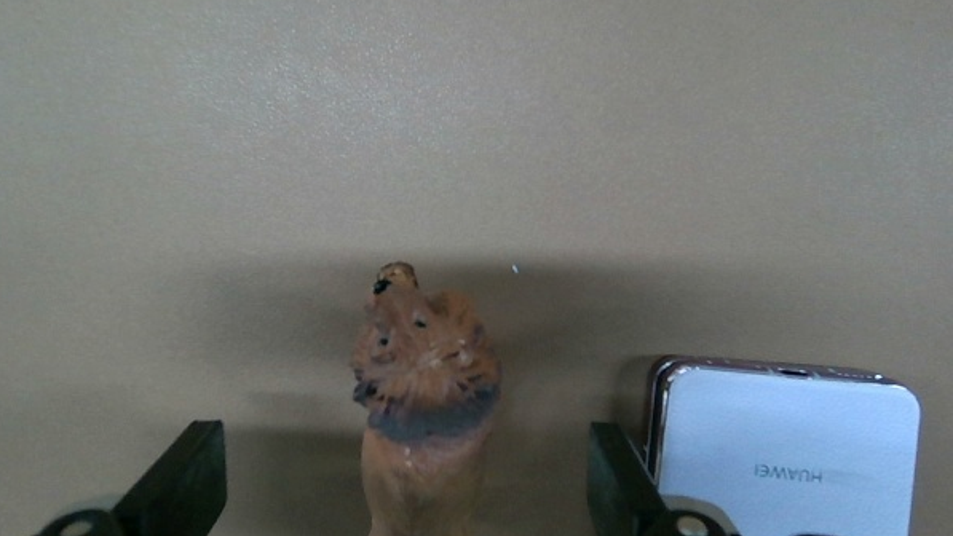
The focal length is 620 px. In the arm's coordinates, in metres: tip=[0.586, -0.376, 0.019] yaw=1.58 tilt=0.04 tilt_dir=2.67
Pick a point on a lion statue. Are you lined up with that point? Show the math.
Lion statue: at (422, 428)
Going straight down, the gripper lands at: (408, 436)
Gap right in the image ≈ 0.004 m
Gap up in the image ≈ 0.016 m
Image right, in the arm's axes = (cos(yaw), sin(yaw)) = (cos(1.58), sin(1.58)) = (-0.009, 1.000)
Image up, in the arm's axes = (-sin(yaw), cos(yaw)) = (-1.000, -0.009)
Move = gap right × image right + gap up × image up = 0.004 × (-0.009, 1.000) + 0.016 × (-1.000, -0.009) = (-0.016, 0.004) m
Goal = tip + move = (0.586, -0.376) + (-0.016, 0.004) = (0.570, -0.372) m
Length of the move = √((-0.016)² + 0.004²) = 0.016 m
Lined up (within 0.02 m)? 0.016 < 0.02, so yes
